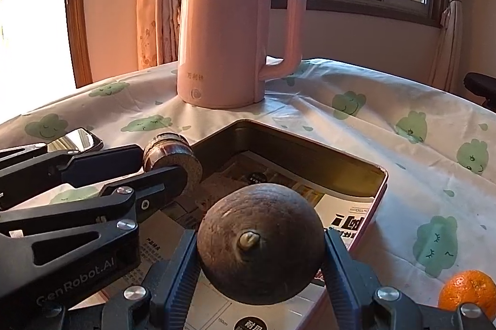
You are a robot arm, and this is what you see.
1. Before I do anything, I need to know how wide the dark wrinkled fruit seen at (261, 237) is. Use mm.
45
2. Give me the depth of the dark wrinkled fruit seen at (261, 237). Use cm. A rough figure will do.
9
